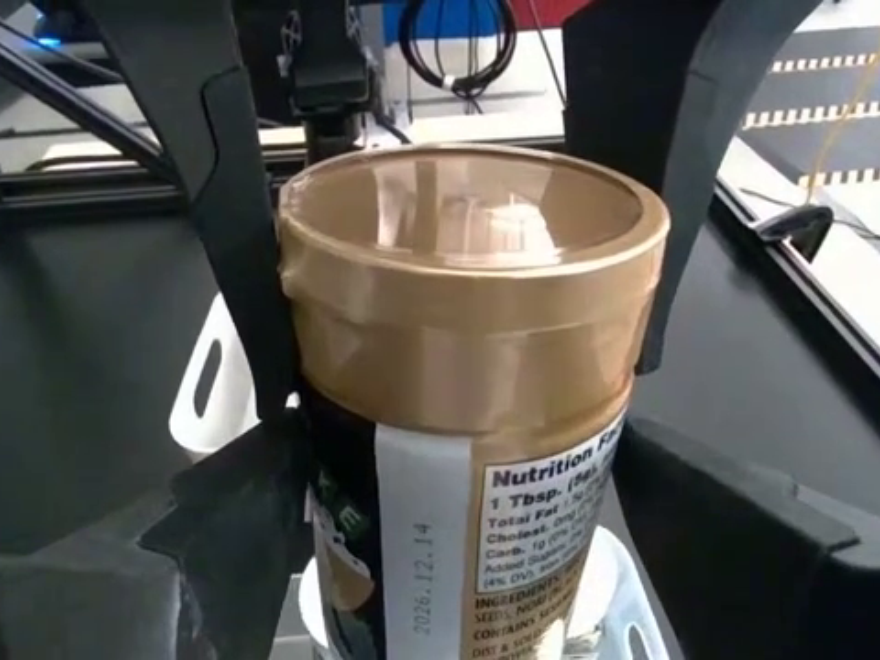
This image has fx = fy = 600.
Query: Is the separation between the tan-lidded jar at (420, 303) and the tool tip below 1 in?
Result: no
